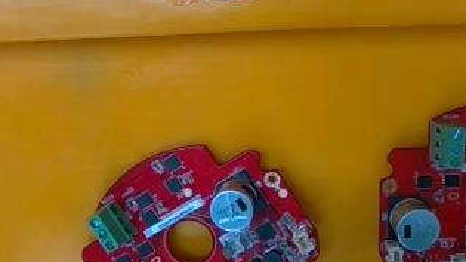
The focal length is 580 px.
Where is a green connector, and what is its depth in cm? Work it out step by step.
Location: (110, 228)
Endpoints: (101, 210), (124, 245)
Apparent size = √((124 - 101)² + (245 - 210)²) = 42 px
Actual size ≈ 1.6 cm
Distance from the camera = focal length × actual size / apparent size = 580 × 1.6 / 42 = 22.1 cm
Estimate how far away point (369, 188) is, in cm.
23.3
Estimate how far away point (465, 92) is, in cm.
22.0
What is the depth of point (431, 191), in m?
0.23
